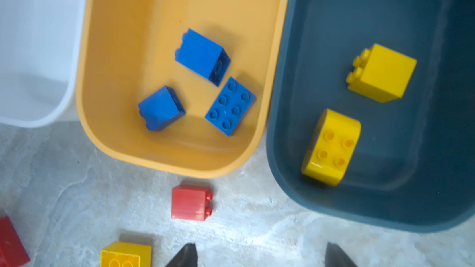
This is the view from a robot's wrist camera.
To find the yellow brick at <125, 264> in the image after spotting the blue brick at <199, 54>, should I look right or left?
left
If the yellow brick at <125, 264> tows the blue brick at <199, 54> behind it, which way is the pair heading in the image, right or left?
left
Sweeping a ruler's edge bottom-to-top across the picture, which object does it meet first, the yellow brick at <125, 264> or the yellow lego at <379, 78>?
the yellow brick
If the camera turned away from the yellow tub at <144, 7> by mistake, from which edge of the view would the yellow tub at <144, 7> leave, left or right?
left
